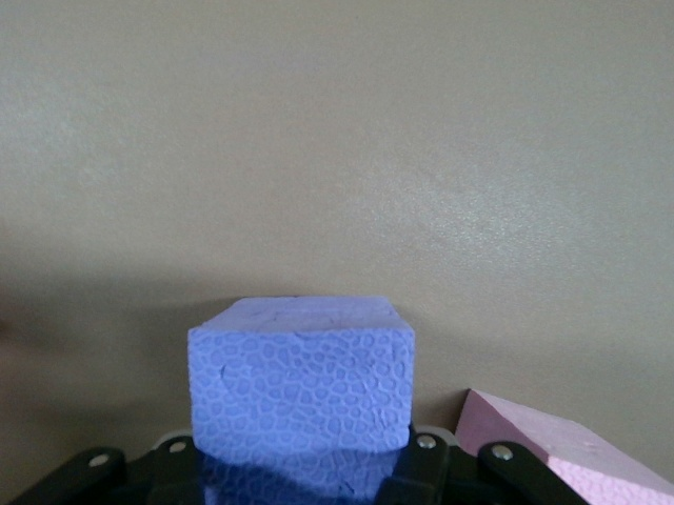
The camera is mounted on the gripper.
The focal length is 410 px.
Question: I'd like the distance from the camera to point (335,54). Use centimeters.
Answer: 18.3 centimeters

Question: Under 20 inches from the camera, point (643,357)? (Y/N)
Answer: Y

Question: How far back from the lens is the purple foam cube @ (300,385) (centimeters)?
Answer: 10.4 centimeters

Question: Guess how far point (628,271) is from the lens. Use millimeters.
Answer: 194 millimeters

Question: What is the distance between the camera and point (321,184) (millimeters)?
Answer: 182 millimeters

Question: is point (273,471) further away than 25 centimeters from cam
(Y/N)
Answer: N

